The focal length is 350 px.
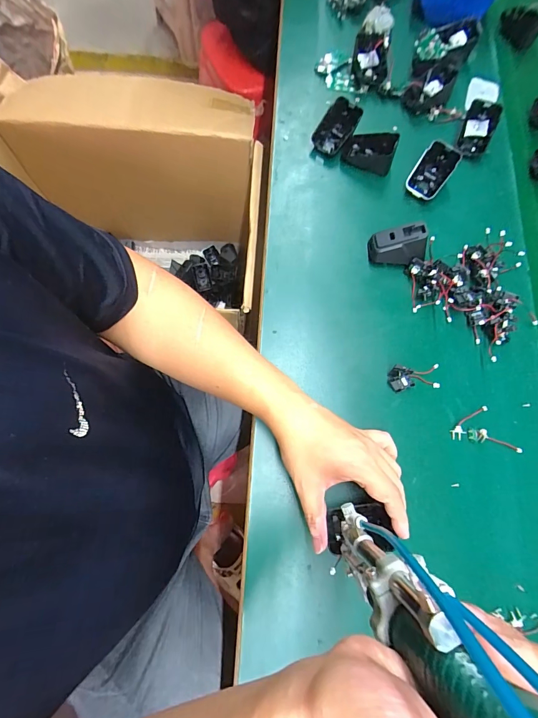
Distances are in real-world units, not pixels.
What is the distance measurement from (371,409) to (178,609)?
1.257ft

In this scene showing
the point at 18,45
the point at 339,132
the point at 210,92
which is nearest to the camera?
the point at 339,132

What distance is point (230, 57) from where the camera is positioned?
832 mm

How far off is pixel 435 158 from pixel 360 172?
0.320 feet

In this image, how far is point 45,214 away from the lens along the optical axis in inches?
10.10

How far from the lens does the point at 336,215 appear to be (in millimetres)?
468

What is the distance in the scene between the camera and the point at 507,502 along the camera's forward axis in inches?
14.80

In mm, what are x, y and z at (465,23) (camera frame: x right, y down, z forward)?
(288, -490, 508)

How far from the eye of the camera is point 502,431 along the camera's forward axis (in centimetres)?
39.6

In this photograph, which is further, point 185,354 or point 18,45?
point 18,45

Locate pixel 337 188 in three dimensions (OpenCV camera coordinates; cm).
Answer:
(9.5, -23.6, 48.1)

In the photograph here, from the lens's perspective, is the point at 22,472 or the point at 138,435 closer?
the point at 22,472

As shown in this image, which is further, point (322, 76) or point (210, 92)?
point (210, 92)

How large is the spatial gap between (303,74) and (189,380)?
50.5cm

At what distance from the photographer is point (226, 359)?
1.170ft

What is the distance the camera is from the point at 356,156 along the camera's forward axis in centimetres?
48.6

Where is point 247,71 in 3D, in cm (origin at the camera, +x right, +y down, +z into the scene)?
(-5.2, -69.5, 84.2)

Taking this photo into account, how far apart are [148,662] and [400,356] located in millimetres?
496

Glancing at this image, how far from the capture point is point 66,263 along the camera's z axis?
0.893 feet

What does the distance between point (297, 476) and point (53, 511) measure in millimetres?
202

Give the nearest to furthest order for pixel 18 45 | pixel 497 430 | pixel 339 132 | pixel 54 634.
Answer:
pixel 54 634 → pixel 497 430 → pixel 339 132 → pixel 18 45

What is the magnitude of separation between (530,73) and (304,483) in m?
0.787

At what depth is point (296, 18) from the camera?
1.919 ft
